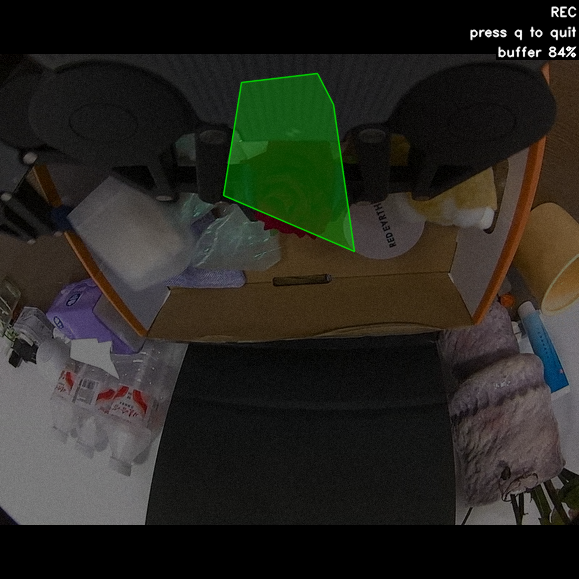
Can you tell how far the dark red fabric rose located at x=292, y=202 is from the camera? around 12.3 cm
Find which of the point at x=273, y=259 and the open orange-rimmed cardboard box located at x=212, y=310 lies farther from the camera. the open orange-rimmed cardboard box located at x=212, y=310
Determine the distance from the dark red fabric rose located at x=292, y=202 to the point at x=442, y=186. around 6.8 cm
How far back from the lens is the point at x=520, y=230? around 12.9 cm
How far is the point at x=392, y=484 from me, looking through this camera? around 15.3 cm
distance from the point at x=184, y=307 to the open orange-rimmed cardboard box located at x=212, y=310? around 3.7 cm
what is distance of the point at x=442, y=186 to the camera around 8.0 cm
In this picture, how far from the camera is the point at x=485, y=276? around 17.8 cm
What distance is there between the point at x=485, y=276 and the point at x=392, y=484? around 17.9 cm
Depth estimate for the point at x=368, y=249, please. around 17.8 cm
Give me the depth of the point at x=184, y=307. around 27.2 cm
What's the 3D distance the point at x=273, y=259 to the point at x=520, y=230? around 18.9 cm
